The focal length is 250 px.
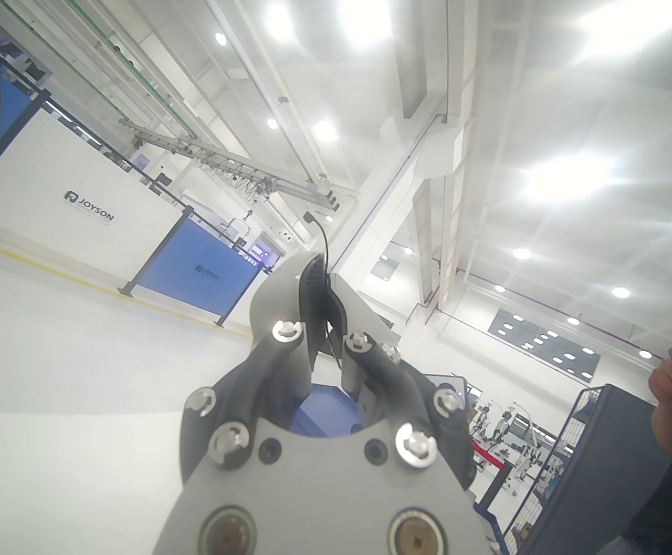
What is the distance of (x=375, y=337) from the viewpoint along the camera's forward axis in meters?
0.092

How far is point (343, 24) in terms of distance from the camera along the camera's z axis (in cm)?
339.6

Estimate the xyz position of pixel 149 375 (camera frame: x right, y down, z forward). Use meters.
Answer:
(-1.266, 0.705, 1.737)

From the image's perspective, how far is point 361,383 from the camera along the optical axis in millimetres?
84

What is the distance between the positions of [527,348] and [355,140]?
700.8 cm

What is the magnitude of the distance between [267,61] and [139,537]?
16.356 feet

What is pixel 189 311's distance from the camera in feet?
11.354

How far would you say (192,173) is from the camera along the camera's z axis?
15.936 feet

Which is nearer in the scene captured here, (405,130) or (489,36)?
(489,36)

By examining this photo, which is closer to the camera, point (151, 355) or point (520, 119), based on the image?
point (151, 355)

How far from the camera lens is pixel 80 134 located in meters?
1.904

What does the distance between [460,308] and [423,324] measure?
4.023 feet

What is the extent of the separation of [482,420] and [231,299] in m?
6.676

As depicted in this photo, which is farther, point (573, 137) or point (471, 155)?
point (471, 155)

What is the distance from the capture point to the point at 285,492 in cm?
5.3

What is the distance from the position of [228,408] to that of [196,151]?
5.990 m

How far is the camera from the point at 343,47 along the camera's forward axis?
3.661m

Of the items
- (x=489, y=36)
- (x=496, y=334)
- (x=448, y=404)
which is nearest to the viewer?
(x=448, y=404)

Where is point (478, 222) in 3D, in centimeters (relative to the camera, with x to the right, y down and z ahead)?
(370.1, -133.4, 603.6)

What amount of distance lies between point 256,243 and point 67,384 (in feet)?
14.680

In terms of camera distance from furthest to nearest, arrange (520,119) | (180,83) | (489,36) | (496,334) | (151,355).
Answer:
(496,334)
(180,83)
(520,119)
(489,36)
(151,355)

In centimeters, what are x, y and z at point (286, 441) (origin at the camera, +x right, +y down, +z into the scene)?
(-1.0, 4.2, 6.2)

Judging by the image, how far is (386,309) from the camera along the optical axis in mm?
7609
